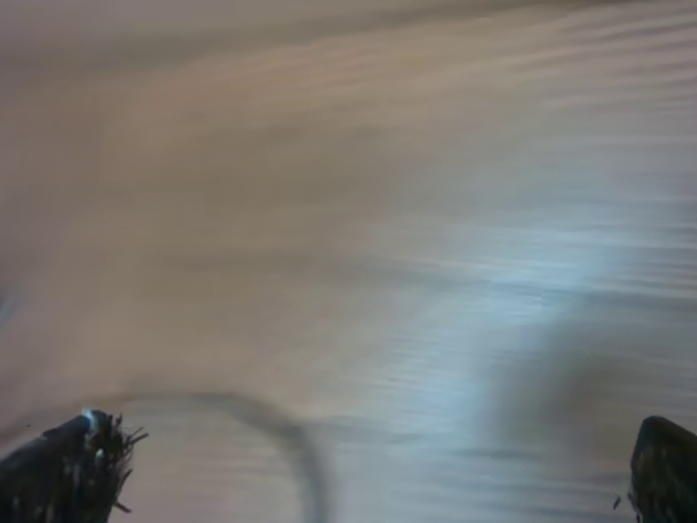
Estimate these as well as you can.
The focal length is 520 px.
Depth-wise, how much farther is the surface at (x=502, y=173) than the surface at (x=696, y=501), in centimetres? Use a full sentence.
Taking the surface at (x=696, y=501) as the reference, the surface at (x=502, y=173) is farther away by 22.1 centimetres.

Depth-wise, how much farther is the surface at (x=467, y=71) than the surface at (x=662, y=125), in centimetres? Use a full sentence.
Taking the surface at (x=662, y=125) as the reference, the surface at (x=467, y=71) is farther away by 4.7 centimetres.

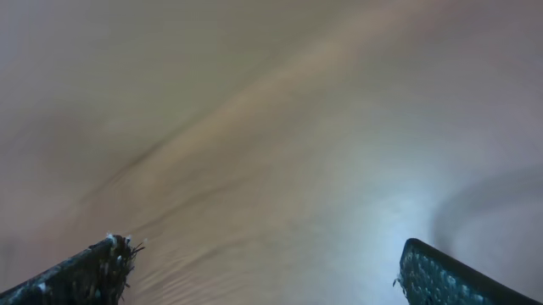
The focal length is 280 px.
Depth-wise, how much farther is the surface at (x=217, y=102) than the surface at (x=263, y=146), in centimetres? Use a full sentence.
Taking the surface at (x=263, y=146) as the reference, the surface at (x=217, y=102) is farther away by 8.8 centimetres.

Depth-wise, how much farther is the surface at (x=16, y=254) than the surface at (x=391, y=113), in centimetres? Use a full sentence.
Taking the surface at (x=391, y=113) as the reference, the surface at (x=16, y=254) is farther away by 62.6 centimetres.

